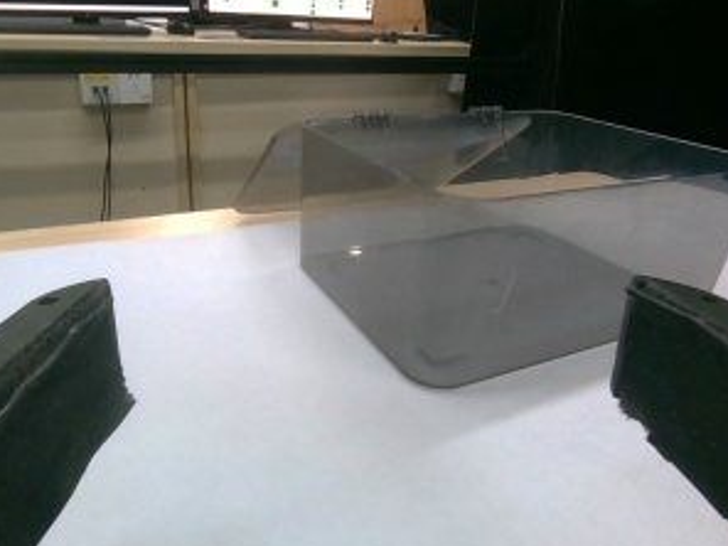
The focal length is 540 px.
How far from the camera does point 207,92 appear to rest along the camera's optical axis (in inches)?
55.94

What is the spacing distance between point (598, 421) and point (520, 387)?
37 mm

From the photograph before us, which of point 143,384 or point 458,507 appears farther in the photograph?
point 143,384

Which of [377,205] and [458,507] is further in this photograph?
[377,205]

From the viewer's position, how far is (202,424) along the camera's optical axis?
22.7 centimetres

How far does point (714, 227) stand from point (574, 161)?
0.136 m

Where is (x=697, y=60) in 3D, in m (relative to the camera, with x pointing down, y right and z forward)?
(-0.486, 0.754, 1.279)

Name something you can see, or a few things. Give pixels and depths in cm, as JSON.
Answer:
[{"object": "box", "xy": [515, 249], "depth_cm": 24.3}]

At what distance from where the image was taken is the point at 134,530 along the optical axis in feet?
0.588

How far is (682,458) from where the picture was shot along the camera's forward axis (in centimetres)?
8.7

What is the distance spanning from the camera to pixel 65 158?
50.05 inches

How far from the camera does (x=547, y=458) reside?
232mm

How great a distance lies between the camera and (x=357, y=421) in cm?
23.9

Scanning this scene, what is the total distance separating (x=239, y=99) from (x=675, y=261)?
1365 mm

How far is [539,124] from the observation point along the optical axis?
443 millimetres

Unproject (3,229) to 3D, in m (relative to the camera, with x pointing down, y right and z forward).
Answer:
(-0.110, -0.917, 1.270)

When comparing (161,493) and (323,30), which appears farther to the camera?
(323,30)

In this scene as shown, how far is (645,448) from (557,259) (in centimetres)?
9.0
